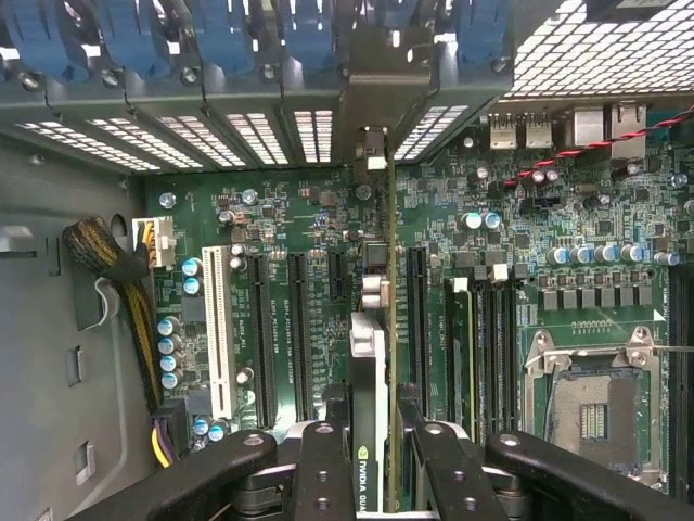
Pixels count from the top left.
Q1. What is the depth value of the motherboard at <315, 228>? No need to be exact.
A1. 22 centimetres.

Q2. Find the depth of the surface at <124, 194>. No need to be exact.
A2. 21 centimetres.

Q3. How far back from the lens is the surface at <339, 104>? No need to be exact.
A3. 12 centimetres.

